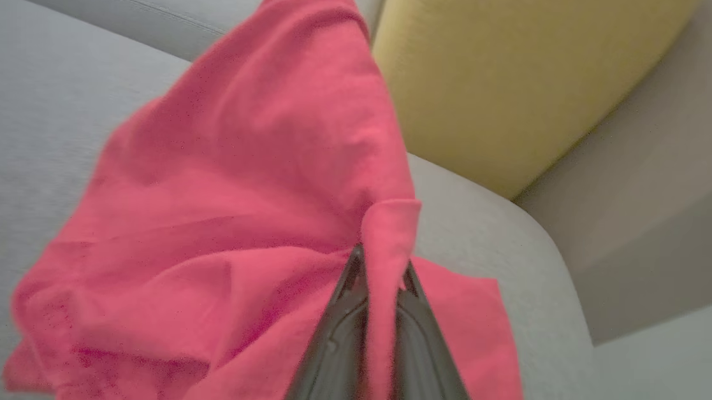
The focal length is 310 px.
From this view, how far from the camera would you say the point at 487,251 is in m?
0.330

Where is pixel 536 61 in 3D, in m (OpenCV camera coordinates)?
(0.202, -0.156, 0.350)

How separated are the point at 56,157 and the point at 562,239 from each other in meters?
0.562

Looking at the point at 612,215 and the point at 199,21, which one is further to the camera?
the point at 199,21

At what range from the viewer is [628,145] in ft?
1.287

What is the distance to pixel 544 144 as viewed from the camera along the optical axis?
41.9 cm

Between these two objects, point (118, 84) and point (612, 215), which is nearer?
point (118, 84)

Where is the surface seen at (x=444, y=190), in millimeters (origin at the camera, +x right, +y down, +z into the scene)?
(109, -11, 382)

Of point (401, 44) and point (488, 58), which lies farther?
point (401, 44)

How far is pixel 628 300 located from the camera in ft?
1.162

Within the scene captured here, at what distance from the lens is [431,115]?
0.424m

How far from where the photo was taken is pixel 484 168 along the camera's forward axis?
0.463 m

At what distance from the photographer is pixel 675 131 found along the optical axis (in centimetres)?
34.2

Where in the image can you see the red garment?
[221, 193]

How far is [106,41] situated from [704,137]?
63.3cm

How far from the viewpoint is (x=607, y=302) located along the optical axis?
36.5 cm

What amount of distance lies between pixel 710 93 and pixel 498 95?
0.744 feet

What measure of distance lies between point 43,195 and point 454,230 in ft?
1.069
